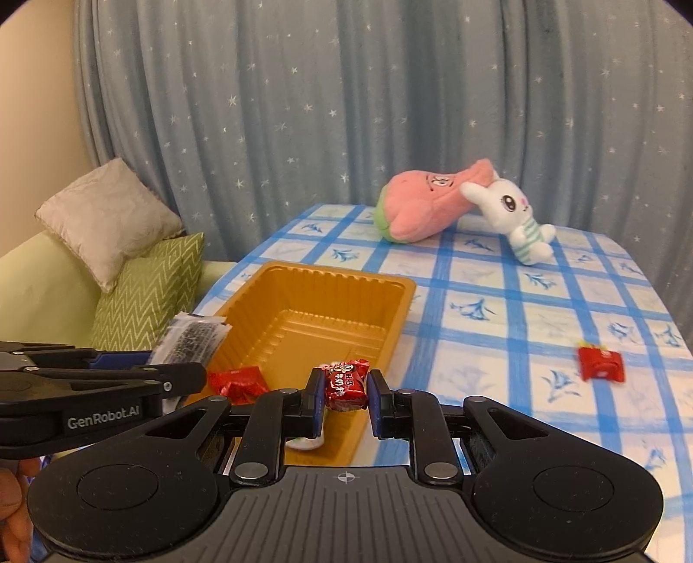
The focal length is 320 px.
[INFO] farther from lens, the spot at pixel column 249, row 110 or the spot at pixel column 390, row 82: The spot at pixel column 249, row 110.
[INFO] Euclidean distance the red candy @ column 345, row 384 to the spot at pixel column 249, row 110: 35.2 inches.
[INFO] closest between the spot at pixel column 520, row 217 and the red candy @ column 345, row 384: The red candy @ column 345, row 384.
[INFO] the spot at pixel column 448, row 313 observed depth: 16.7 inches.
[INFO] the spot at pixel column 270, row 416 z-depth: 3.1 inches.
[INFO] distance camera to the spot at pixel column 386, row 121: 27.5 inches.
